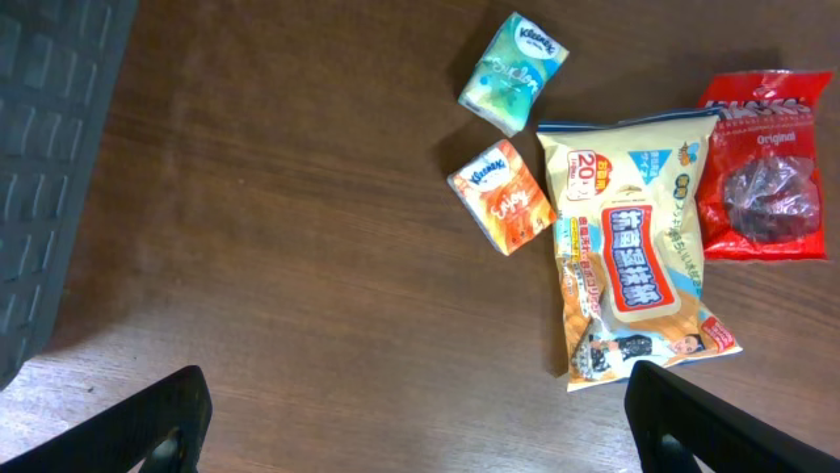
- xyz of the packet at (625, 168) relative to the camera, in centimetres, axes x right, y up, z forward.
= (15.6, 5.3, 32.5)
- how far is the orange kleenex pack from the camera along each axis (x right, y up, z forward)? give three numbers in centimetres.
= (5.6, 3.6, 32.0)
